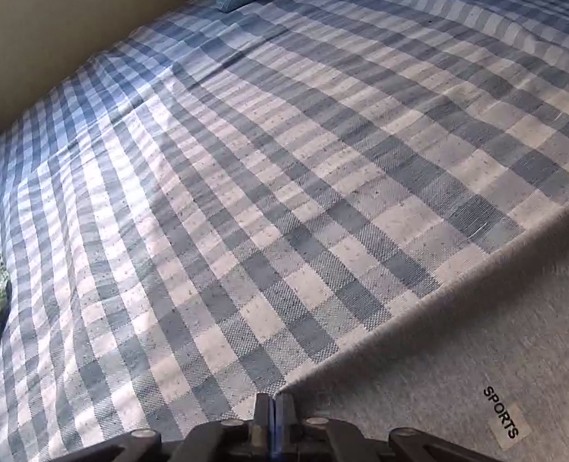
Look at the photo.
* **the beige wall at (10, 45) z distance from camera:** 56.2 centimetres
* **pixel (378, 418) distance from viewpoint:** 14.1 centimetres
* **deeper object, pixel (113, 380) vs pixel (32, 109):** pixel (32, 109)
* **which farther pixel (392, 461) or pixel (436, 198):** pixel (436, 198)
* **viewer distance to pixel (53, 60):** 62.2 centimetres
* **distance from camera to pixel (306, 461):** 9.2 centimetres
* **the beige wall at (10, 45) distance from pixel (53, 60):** 9.3 centimetres
